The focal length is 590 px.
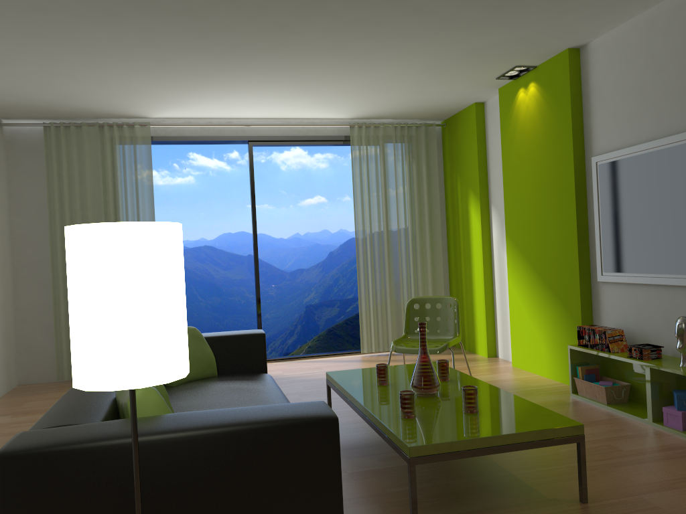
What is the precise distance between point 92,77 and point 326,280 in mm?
8484

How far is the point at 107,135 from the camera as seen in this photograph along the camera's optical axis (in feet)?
19.7

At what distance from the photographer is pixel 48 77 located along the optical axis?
464 cm

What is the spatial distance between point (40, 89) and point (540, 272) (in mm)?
4464

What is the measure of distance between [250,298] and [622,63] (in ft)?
31.5

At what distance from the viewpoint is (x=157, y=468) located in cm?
178

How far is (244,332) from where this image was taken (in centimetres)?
420

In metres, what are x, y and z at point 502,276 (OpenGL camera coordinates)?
(1.60, -0.20, -5.93)

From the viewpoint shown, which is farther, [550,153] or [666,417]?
[550,153]

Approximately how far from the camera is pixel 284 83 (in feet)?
16.8

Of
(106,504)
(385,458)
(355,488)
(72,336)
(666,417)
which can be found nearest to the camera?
(72,336)

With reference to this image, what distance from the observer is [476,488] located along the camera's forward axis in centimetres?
282

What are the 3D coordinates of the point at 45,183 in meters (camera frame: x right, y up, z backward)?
(-3.00, 0.75, -6.00)

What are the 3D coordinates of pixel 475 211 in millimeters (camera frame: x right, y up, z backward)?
(1390, 480, -6211)

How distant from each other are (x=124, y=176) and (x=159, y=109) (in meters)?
0.81

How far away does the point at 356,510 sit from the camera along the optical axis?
2.64 m

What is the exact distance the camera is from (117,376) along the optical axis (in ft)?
4.57

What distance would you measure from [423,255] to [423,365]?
364 cm

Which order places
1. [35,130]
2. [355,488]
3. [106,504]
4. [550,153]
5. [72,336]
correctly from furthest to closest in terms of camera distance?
[35,130] > [550,153] > [355,488] > [106,504] > [72,336]

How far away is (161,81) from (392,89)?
6.67 feet

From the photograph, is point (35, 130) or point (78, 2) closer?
point (78, 2)

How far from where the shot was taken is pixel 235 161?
41.2ft

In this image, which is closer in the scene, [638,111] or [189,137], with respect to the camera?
[638,111]
